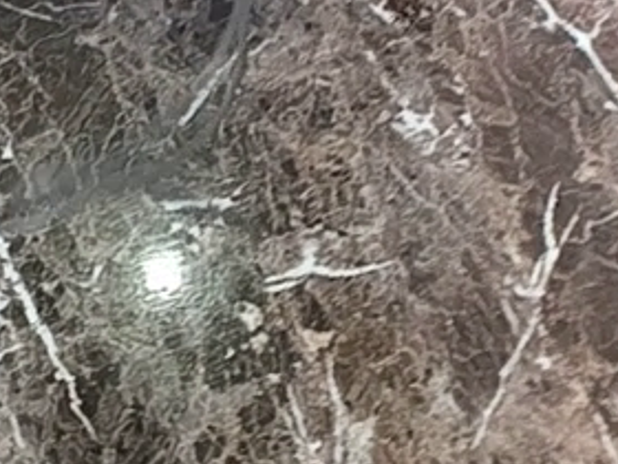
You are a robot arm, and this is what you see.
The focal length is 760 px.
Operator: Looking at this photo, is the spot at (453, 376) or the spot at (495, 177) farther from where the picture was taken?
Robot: spot at (495, 177)
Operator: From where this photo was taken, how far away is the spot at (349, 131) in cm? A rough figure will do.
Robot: 45
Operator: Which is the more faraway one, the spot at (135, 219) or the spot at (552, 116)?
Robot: spot at (552, 116)
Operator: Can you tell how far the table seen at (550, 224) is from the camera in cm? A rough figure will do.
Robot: 44
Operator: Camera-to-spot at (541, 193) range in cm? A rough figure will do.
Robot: 45
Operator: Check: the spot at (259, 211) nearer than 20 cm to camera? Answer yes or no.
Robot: no
